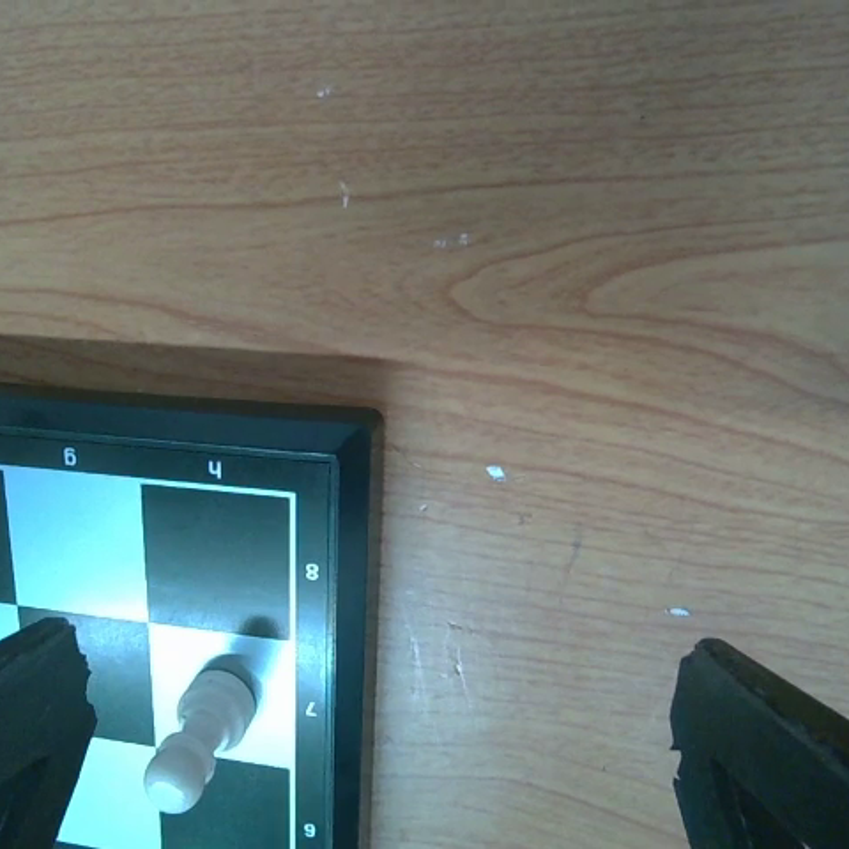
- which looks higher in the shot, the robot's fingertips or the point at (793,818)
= the robot's fingertips
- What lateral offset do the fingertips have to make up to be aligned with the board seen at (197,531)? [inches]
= left 1.5
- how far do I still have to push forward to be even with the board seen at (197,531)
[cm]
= 4.6
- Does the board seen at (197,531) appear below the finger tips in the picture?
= no
